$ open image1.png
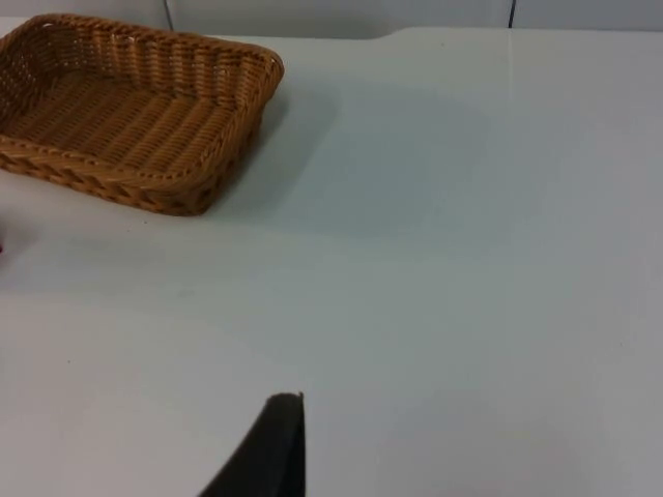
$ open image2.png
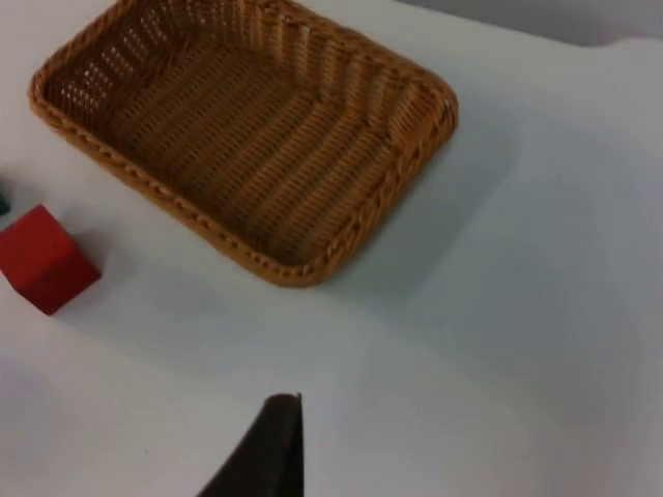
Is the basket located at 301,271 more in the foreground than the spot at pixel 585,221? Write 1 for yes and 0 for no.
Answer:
1
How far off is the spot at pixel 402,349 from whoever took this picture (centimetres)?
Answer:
43.7 centimetres.
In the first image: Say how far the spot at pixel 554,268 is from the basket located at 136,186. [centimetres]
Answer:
32.8 centimetres.
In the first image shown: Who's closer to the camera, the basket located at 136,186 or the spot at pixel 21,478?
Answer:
The spot at pixel 21,478.
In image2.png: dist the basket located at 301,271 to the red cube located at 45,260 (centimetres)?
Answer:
18.2 centimetres.
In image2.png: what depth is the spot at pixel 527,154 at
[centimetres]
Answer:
49.7 centimetres.
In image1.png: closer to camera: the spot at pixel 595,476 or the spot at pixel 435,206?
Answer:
The spot at pixel 595,476.
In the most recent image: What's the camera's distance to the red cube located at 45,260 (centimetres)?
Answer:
43.6 centimetres.
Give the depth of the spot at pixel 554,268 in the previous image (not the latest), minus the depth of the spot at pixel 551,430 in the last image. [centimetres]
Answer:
8.1 centimetres.
